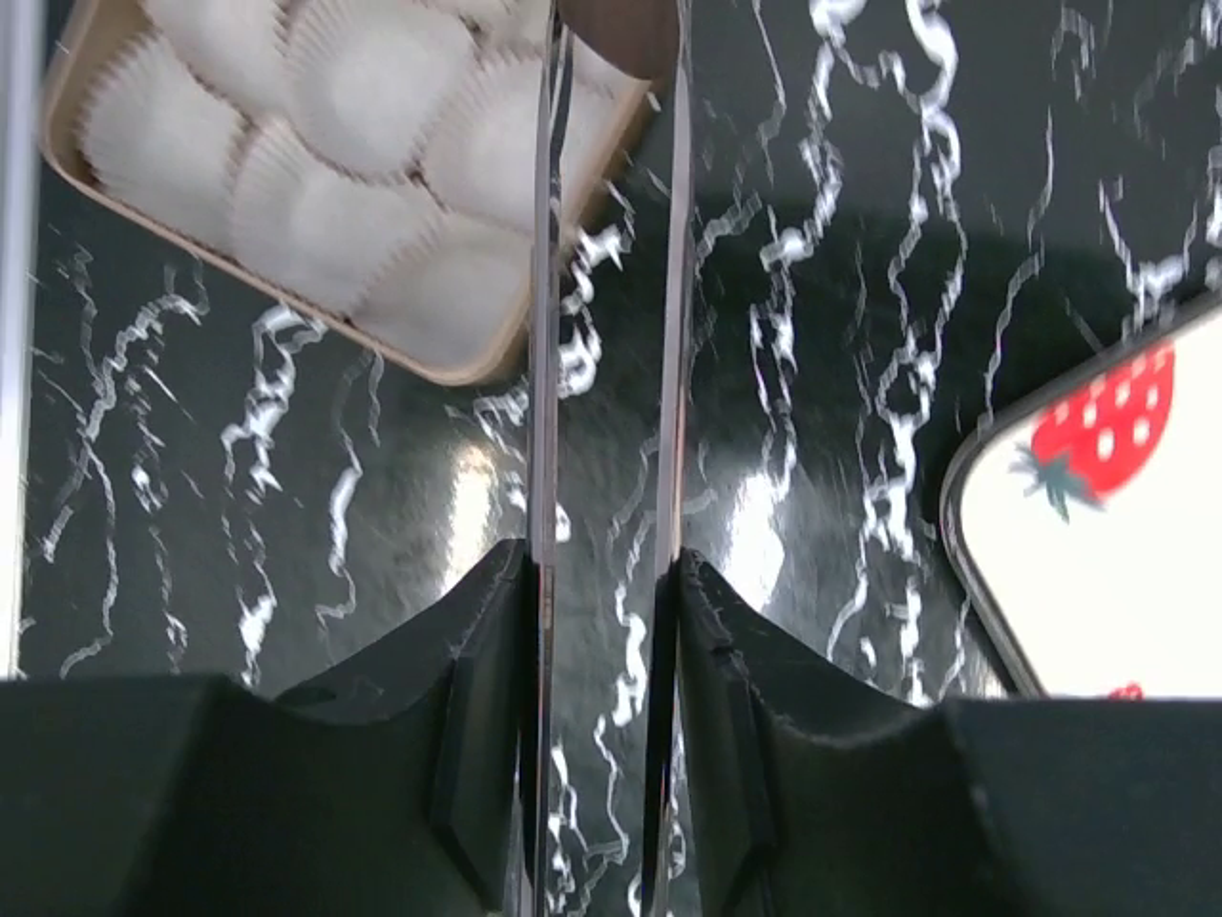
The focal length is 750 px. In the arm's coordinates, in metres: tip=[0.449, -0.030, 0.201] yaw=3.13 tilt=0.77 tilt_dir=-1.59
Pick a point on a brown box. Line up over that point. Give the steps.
Brown box: pixel (90, 48)
Where the gripper would land: (604, 468)
Gap right in the picture: about -0.192 m
Gap up in the picture: about 0.160 m
Picture right, in the arm's axes = (cos(yaw), sin(yaw)) = (cos(3.13), sin(3.13)) = (-1.000, 0.012)
Picture up, in the arm's axes = (-sin(yaw), cos(yaw)) = (-0.012, -1.000)
Move = gap right * picture right + gap up * picture up = -0.192 * (-1.000, 0.012) + 0.160 * (-0.012, -1.000) = (0.190, -0.162) m
Goal = tip + move = (0.449, -0.030) + (0.190, -0.162) = (0.639, -0.192) m
Distance to move = sqrt(0.190^2 + (-0.162)^2) = 0.250 m
Lined up before moving (within 0.02 m)? 0.250 >= 0.02, so no
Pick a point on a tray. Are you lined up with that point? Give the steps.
Tray: pixel (1079, 505)
Where the gripper would land: (604, 468)
Gap right in the picture: about 0.215 m
Gap up in the picture: about -0.014 m
Picture right, in the arm's axes = (cos(yaw), sin(yaw)) = (cos(3.13), sin(3.13)) = (-1.000, 0.012)
Picture up, in the arm's axes = (-sin(yaw), cos(yaw)) = (-0.012, -1.000)
Move = gap right * picture right + gap up * picture up = 0.215 * (-1.000, 0.012) + (-0.014) * (-0.012, -1.000) = (-0.215, 0.017) m
Goal = tip + move = (0.449, -0.030) + (-0.215, 0.017) = (0.234, -0.013) m
Distance to move = sqrt((-0.215)^2 + 0.017^2) = 0.216 m
Lined up (within 0.02 m)? 0.216 >= 0.02, so no
